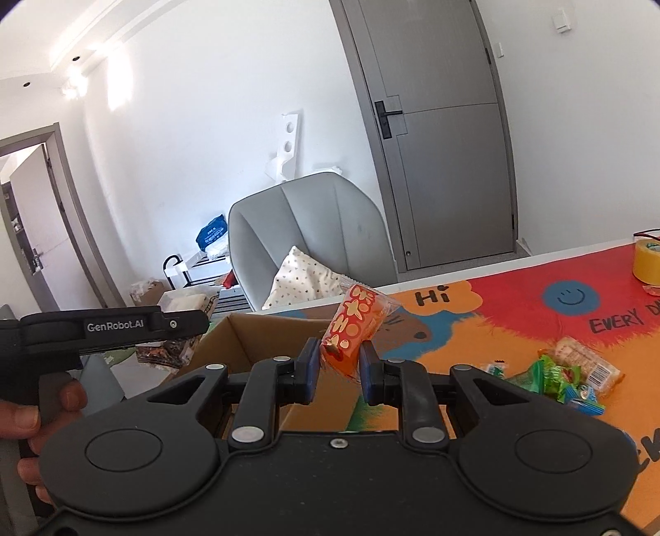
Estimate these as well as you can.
need distance the orange snack packet at pixel column 355, row 326 to the spot at pixel column 300, row 226
Around 31.9 inches.
need distance the spot at pixel column 460, row 176 to the colourful mat at pixel column 516, row 322
Around 62.6 inches.
need distance the spot at pixel column 269, row 287 to the spot at pixel column 261, row 239
Around 5.5 inches.
need distance the spot at pixel column 575, row 215 to the spot at pixel column 468, row 222
Around 32.5 inches.
How far back from the lens is the spot at pixel column 300, row 226?
36.4 inches from the camera.
The colourful mat at pixel column 516, row 322 is it farther from camera than the spot at pixel column 269, row 287? Write 1 for yes and 0 for no.
0
